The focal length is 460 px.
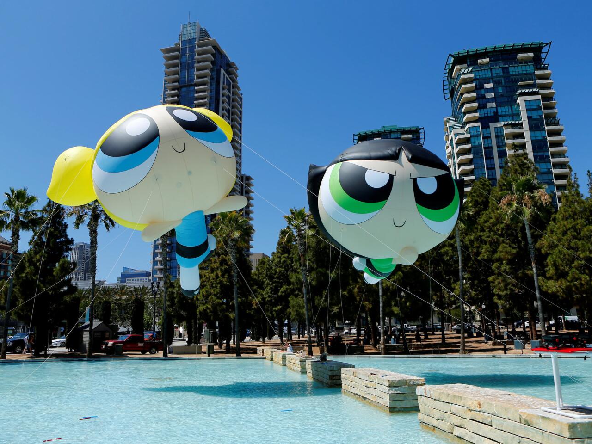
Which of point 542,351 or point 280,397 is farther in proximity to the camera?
point 280,397

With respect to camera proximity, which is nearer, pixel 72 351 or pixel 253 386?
pixel 253 386

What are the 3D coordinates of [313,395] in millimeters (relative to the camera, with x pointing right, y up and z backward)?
(483, -4729, -12433)

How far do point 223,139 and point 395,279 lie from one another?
24511 mm

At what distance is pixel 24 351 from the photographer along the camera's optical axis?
3040 cm

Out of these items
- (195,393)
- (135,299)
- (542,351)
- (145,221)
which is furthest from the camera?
(135,299)

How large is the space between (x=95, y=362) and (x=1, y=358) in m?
7.20

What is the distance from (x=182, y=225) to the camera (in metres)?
11.2

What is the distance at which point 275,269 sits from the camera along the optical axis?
158ft

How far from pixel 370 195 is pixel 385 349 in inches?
1078

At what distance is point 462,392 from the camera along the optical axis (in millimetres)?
7281

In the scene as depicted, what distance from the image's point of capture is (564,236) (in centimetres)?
3171

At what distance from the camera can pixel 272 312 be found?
4759cm

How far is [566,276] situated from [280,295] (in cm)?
2530

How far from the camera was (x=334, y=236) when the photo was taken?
1132cm

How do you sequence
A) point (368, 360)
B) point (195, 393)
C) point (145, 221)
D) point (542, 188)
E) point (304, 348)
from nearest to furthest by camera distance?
point (145, 221), point (195, 393), point (368, 360), point (542, 188), point (304, 348)

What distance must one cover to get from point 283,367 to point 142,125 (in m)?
14.8

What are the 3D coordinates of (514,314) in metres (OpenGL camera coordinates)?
(22.23, -9.44, -46.73)

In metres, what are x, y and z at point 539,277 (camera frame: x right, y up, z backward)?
(18.02, -4.10, -34.09)

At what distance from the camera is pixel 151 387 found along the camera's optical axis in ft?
48.6

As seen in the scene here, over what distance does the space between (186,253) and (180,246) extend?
260 millimetres

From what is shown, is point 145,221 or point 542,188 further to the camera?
point 542,188

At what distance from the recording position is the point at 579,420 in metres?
4.87
